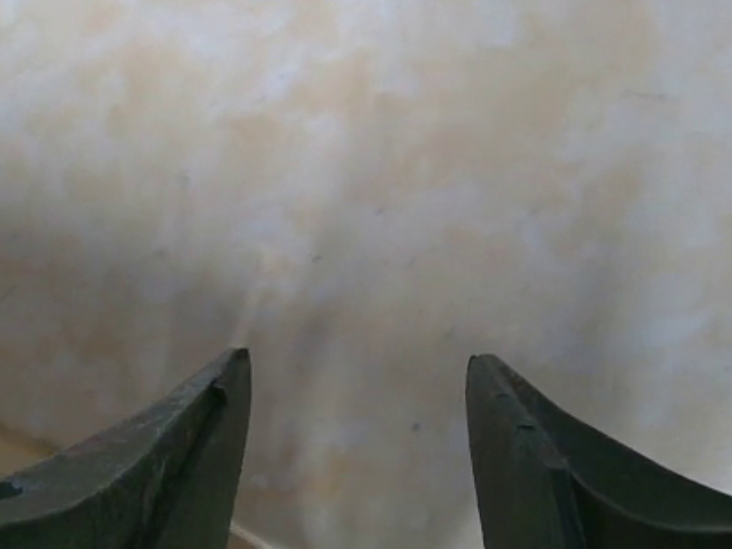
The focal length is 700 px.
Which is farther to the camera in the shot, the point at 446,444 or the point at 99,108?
the point at 99,108

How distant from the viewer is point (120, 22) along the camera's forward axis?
0.294 metres

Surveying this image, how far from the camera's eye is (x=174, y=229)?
0.276m

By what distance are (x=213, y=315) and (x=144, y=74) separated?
0.105 m

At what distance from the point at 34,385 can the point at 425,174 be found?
0.188 metres

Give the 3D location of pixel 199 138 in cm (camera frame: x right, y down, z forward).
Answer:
(-6.5, -5.3, 27.6)

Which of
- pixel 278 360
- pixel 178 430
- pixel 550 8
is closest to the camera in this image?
pixel 178 430

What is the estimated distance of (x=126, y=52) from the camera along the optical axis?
0.292 meters

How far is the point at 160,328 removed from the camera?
27.5cm

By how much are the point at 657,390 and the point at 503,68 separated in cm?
11.5

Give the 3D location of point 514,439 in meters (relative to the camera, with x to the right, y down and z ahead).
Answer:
(0.022, 0.024, 0.102)

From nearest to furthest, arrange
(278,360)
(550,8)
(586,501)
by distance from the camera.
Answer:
(586,501)
(550,8)
(278,360)

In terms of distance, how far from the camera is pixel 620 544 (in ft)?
0.204

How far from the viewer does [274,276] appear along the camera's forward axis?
0.852ft

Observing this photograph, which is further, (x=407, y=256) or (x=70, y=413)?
(x=70, y=413)

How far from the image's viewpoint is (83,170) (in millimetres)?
295

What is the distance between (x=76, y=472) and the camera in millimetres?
82

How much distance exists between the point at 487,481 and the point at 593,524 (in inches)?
2.21

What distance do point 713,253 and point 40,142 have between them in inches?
10.59

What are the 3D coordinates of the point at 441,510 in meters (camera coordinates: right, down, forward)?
(0.025, 0.078, 0.232)

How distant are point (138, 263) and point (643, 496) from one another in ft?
0.790

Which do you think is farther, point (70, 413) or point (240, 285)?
point (70, 413)

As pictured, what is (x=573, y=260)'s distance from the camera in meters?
0.223
